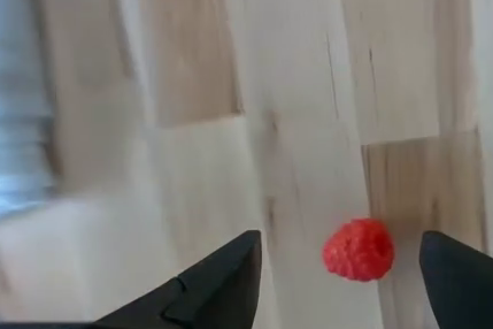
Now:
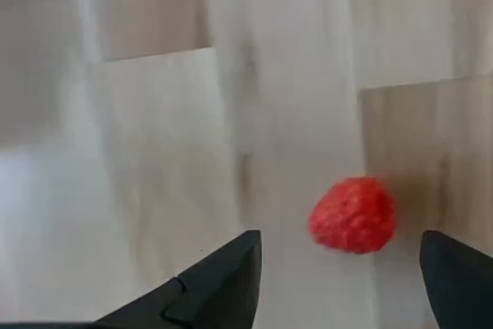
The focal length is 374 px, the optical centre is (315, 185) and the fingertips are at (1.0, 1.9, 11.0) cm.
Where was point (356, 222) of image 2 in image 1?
[358, 258]
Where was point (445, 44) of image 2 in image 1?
[432, 106]
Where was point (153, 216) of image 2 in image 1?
[197, 250]
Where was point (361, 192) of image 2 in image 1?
[362, 233]
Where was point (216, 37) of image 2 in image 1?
[245, 105]
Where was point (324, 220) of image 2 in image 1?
[335, 254]
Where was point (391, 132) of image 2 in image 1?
[390, 180]
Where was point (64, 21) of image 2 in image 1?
[129, 97]
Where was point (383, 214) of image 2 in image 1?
[381, 250]
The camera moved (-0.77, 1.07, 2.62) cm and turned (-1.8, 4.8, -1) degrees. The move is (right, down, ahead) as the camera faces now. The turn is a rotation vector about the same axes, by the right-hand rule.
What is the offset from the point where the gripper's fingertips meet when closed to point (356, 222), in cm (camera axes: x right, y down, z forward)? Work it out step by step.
Match in image 1: (358, 258)
Lens distortion: small
With the camera's turn undone = (358, 258) rotated by (1.8, -4.8, 1) degrees = (325, 246)
Disparity in x = 325 - 356 = -31 px
Pixels from centre = 325 - 315 = 10 px
Depth = (focal length × move right - pixels from centre × move ahead) / disparity = (374 × (-0.77) - 10 × 2.62) / (-31) = (-287.98 - 26.2) / (-31) = -314.18 / (-31) = 10.1 cm
Right of the camera = (x - centre x) × depth / focal length = (356 - 315) × 10.1 / 374 = 1.1 cm
Down from the camera = (y - centre y) × depth / focal length = (222 - 185) × 10.1 / 374 = 1.0 cm
From the fingertips = (right, down, depth) - fingertips = (1.1, 1.0, 10.1) - (1.0, 1.9, 11.0) = (0.1, -0.9, -0.9) cm
If I closed now, would that point be between the fingertips? maybe
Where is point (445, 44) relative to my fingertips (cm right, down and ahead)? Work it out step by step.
Match in image 1: (432, 106)
Lens distortion: small
With the camera's turn undone = (432, 106) rotated by (1.8, -4.8, 1) degrees = (401, 97)
Disparity in y = 97 - 44 = 53 px
Pixels from centre = 97 - 185 = -88 px
Depth = (focal length × move down - pixels from centre × move ahead) / disparity = (374 × 1.07 - (-88) × 2.62) / 53 = (400.18 - (-230.56)) / 53 = 630.74 / 53 = 11.9 cm
Right of the camera = (x - centre x) × depth / focal length = (445 - 315) × 11.9 / 374 = 4.1 cm
Down from the camera = (y - centre y) × depth / focal length = (44 - 185) × 11.9 / 374 = -4.5 cm
From the fingertips = (right, down, depth) - fingertips = (4.1, -4.5, 11.9) - (1.0, 1.9, 11.0) = (3.1, -6.4, 0.9) cm
If I closed now, would that point be between the fingertips? no
